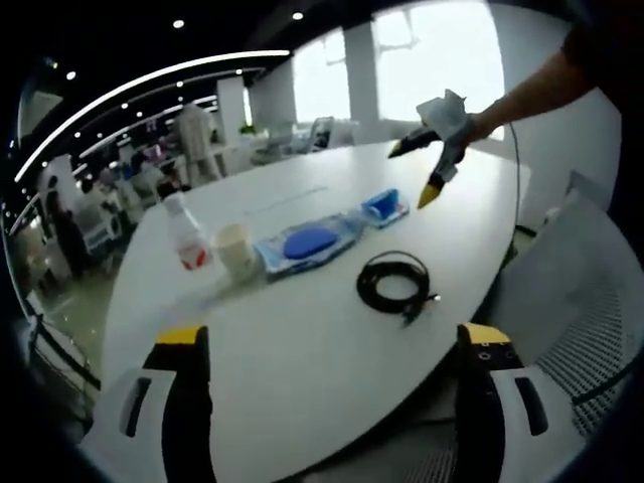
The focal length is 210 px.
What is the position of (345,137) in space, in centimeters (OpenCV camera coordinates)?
(18.4, -123.3, 238.9)

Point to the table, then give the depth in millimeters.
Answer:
[302,352], 230 millimeters

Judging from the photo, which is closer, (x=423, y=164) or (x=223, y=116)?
(x=423, y=164)

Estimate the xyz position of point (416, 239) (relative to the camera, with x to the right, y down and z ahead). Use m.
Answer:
(0.174, 0.002, 0.410)

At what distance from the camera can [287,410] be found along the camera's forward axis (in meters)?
0.166

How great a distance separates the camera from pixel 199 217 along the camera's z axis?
1.964 ft

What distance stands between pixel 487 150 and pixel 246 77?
6209mm

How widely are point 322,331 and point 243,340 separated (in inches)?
4.26

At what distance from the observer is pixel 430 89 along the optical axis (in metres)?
1.861

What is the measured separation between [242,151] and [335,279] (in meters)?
3.175

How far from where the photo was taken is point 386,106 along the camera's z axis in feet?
8.037

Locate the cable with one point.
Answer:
(394, 285)

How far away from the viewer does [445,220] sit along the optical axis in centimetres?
46.6

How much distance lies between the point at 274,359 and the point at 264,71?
6443 millimetres

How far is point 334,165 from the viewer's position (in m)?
0.953

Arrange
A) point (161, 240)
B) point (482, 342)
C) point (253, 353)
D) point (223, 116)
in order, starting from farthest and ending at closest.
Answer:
1. point (223, 116)
2. point (161, 240)
3. point (253, 353)
4. point (482, 342)

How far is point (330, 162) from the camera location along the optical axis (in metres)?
1.014

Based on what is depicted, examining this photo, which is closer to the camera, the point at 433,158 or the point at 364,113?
the point at 433,158

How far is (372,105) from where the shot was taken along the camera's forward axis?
260.9cm
